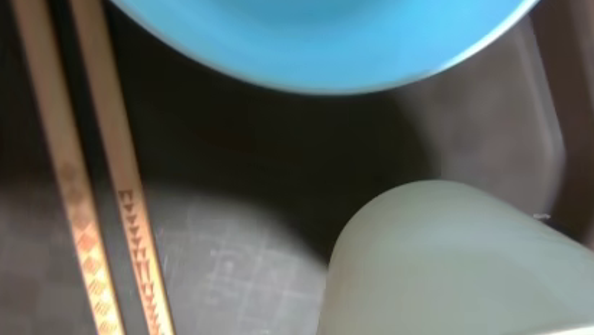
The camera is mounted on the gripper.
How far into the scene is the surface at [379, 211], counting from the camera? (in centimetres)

roughly 13.3 centimetres

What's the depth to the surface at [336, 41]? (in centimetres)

roughly 12.9 centimetres

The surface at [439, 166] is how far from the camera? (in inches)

roughly 6.3 inches

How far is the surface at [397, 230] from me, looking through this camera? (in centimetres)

roughly 10.9 centimetres

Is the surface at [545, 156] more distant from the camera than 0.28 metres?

no

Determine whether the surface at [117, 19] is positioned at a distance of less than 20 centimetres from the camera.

yes

